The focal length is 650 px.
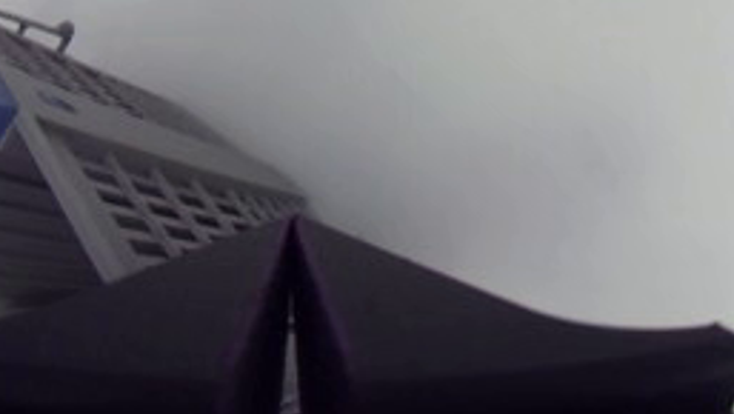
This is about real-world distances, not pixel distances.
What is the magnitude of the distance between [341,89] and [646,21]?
4.07 inches

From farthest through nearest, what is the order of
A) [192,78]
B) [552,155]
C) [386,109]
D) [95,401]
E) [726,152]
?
[192,78] → [386,109] → [552,155] → [726,152] → [95,401]

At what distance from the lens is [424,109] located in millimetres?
205

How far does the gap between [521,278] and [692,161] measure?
5.9 centimetres

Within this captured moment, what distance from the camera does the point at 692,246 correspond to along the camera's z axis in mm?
166

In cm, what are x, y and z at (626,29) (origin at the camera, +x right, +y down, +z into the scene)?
(7.9, -4.9, 17.9)

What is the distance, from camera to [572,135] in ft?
0.60

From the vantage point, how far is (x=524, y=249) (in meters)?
0.19

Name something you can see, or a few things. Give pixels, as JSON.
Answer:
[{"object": "basket", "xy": [29, 198]}]

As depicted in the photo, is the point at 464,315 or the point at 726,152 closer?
the point at 464,315

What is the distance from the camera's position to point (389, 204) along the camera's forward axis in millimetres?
207

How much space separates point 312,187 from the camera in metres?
0.22

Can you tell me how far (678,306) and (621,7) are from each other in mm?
90

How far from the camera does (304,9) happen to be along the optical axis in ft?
0.75

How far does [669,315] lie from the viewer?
0.17m

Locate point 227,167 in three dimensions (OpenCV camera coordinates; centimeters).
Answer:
(-4.1, -1.1, 18.7)

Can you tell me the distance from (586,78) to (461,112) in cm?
4.1

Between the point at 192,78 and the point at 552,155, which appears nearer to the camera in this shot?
the point at 552,155
